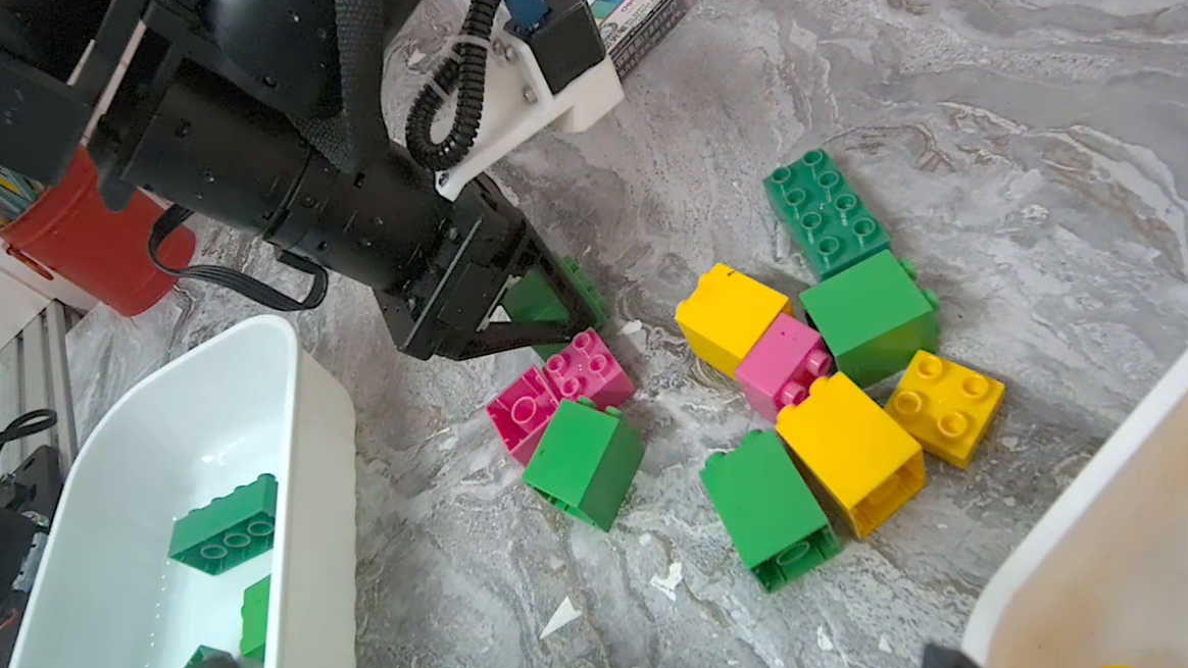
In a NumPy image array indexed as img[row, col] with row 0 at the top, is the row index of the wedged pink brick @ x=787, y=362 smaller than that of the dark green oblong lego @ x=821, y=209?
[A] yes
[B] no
B

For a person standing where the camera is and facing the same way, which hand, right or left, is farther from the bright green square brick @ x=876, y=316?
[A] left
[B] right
A

